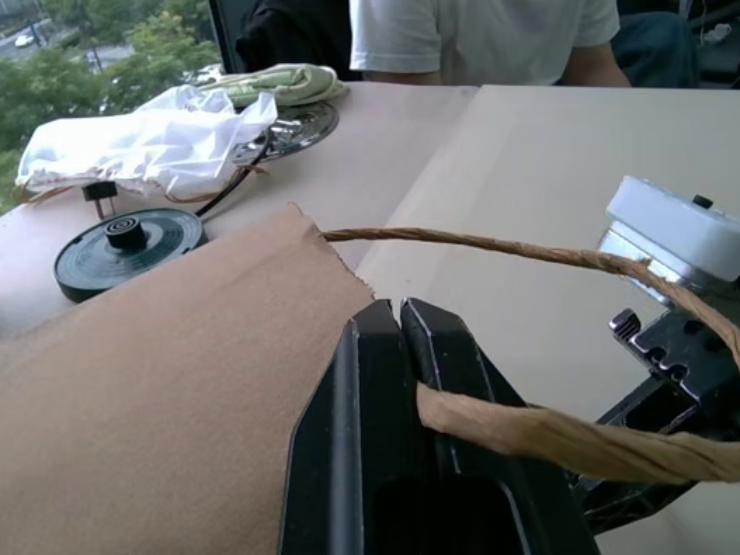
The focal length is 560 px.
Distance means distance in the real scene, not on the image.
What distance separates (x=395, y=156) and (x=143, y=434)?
0.45 m

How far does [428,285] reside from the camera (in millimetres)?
371

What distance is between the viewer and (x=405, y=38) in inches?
33.17

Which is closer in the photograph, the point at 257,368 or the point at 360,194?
the point at 257,368

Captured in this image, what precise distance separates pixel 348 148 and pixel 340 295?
1.497 ft

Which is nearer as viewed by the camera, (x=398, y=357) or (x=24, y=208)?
(x=398, y=357)

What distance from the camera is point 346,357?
7.4cm

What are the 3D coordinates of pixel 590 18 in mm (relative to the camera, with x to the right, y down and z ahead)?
(353, -415, 904)

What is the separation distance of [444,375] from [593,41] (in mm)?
1006

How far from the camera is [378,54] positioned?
82.4cm

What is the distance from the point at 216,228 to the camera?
0.46 meters

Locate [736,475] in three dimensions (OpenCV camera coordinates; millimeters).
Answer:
(44, 24, 67)

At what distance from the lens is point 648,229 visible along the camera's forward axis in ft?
0.49

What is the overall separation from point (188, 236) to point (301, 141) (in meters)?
0.20

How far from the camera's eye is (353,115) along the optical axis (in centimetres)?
63.3

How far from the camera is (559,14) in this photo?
874 millimetres

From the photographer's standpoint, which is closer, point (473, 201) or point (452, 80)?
point (473, 201)

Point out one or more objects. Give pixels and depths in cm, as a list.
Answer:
- person [482, 9]: 83.7 cm
